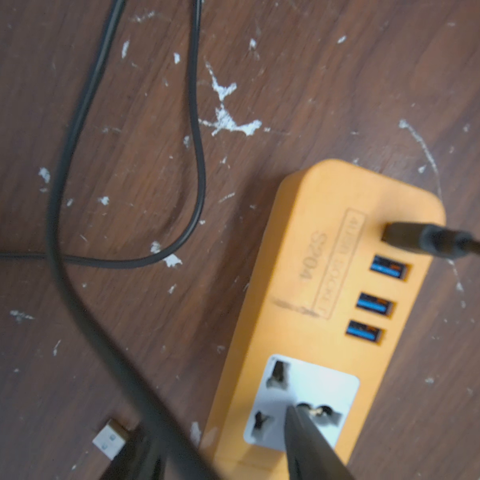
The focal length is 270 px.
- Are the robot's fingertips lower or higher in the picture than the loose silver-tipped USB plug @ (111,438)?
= higher
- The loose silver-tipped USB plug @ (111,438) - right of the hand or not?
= nope
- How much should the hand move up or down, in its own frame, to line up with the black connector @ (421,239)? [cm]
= up: 5.7
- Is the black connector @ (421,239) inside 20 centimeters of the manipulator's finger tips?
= yep
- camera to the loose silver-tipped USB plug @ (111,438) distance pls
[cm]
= 12.6
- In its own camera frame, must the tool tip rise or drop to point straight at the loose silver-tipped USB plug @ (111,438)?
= down
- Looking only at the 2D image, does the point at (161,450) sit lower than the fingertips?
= yep
